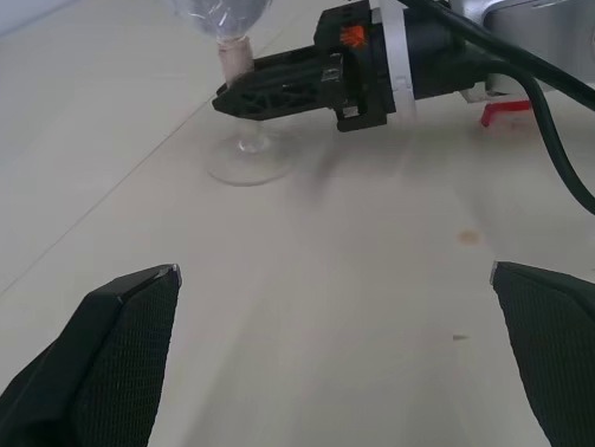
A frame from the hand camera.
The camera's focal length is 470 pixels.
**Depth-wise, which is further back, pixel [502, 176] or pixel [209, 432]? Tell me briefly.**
Of pixel [502, 176] and pixel [209, 432], the one farther from the camera is pixel [502, 176].

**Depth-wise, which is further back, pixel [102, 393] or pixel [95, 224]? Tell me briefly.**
Of pixel [102, 393] and pixel [95, 224], the one farther from the camera is pixel [95, 224].

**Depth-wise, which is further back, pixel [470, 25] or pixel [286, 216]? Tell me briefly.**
Of pixel [470, 25] and pixel [286, 216], the one farther from the camera is pixel [286, 216].

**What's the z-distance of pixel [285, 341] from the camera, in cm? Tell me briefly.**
Measured from the camera, pixel [285, 341] is 19.9 cm away.

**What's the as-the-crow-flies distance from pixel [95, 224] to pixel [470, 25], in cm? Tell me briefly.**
The estimated distance from pixel [470, 25] to pixel [95, 224] is 22.8 cm.

